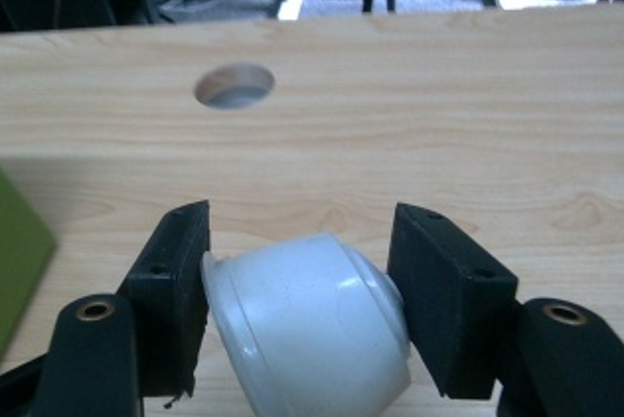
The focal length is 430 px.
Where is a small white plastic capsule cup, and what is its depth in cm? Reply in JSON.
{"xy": [303, 303], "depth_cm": 8.0}
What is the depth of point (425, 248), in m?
0.084
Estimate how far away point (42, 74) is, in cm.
30.4
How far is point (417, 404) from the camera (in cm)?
13.5
